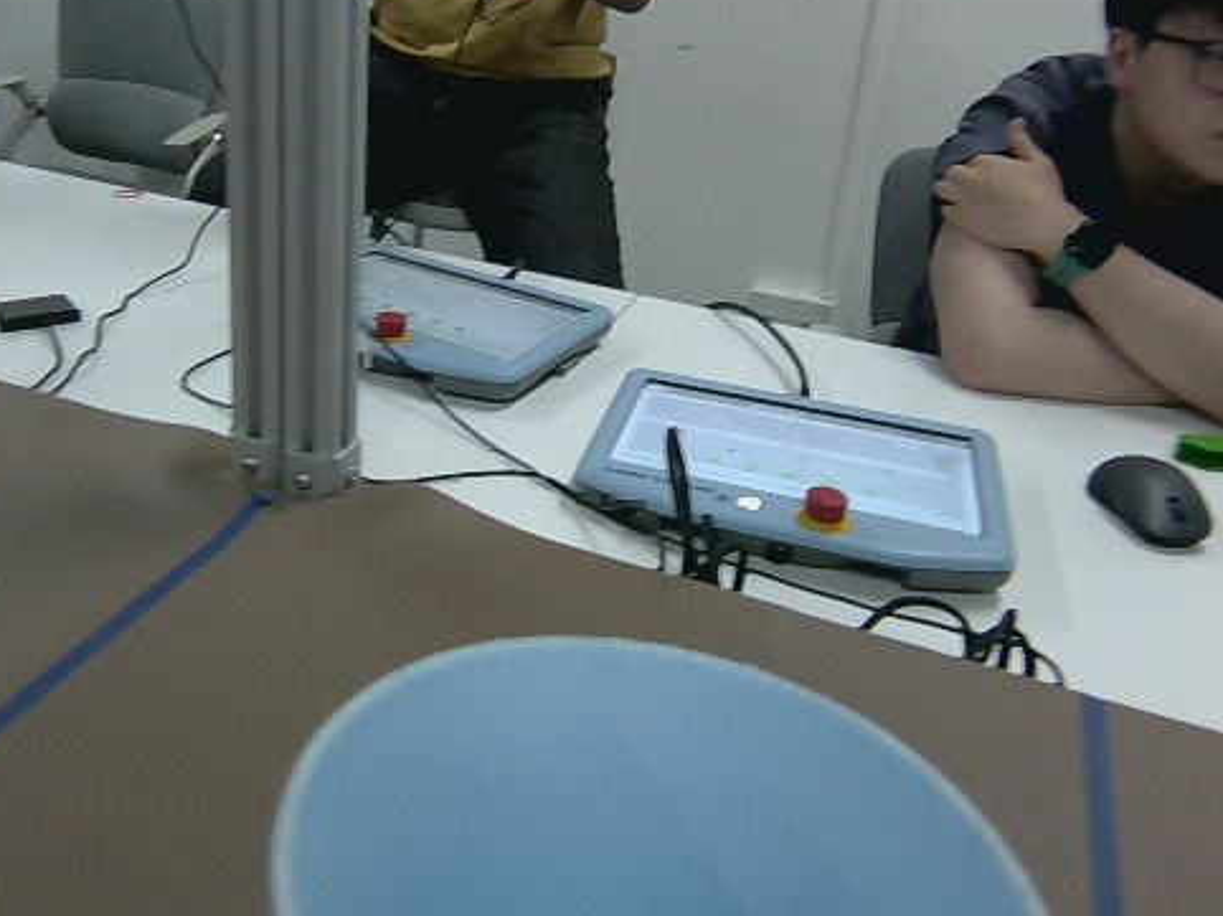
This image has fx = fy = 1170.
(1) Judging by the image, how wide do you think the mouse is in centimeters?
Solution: 8.9cm
